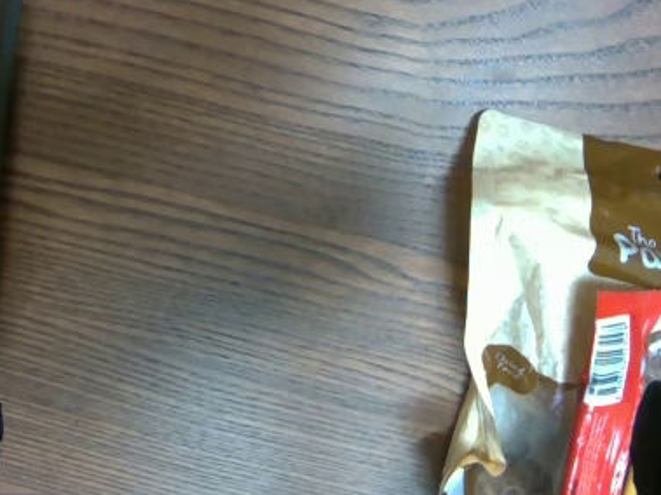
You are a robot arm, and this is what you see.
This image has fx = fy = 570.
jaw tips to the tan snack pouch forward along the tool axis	12.3 cm.
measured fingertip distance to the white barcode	15.0 cm.
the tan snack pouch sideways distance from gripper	Right: 11.6 cm.
